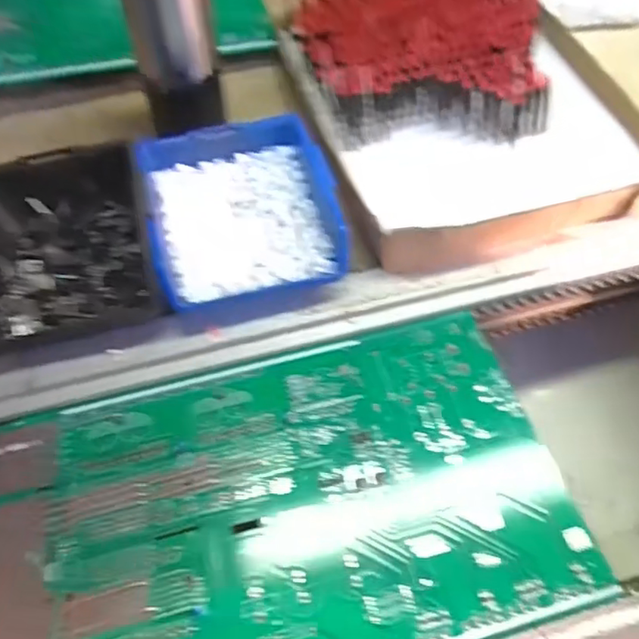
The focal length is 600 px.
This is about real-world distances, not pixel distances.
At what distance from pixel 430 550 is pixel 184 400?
0.165m

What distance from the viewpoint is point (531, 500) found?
32.4cm

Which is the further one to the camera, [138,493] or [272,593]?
[138,493]

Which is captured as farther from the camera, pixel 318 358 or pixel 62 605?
pixel 318 358

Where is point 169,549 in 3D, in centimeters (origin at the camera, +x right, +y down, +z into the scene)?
(-7.8, 11.9, 31.0)

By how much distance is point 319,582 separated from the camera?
0.979 ft

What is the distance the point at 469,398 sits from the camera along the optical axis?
1.185 feet

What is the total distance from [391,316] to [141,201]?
17.9cm

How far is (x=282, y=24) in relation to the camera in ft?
1.740

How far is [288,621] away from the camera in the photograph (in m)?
0.287

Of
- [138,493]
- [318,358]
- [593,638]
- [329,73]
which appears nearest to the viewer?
[593,638]

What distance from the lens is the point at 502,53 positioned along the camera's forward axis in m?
0.444

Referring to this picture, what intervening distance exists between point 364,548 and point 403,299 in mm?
164

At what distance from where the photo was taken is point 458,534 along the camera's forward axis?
0.314 metres

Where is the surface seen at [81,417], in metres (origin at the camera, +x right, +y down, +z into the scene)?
(-0.142, 0.059, 0.357)

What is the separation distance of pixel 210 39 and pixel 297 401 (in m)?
0.270

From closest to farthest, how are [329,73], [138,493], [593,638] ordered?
[593,638]
[138,493]
[329,73]

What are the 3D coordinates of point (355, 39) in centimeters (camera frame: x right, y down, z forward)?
(2.8, -21.4, 45.7)

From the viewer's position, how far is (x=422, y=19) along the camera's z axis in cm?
47.0

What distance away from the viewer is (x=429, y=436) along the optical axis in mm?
346

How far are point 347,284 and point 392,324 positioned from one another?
0.133ft

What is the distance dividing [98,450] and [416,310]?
0.216 meters

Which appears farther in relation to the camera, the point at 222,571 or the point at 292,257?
the point at 292,257
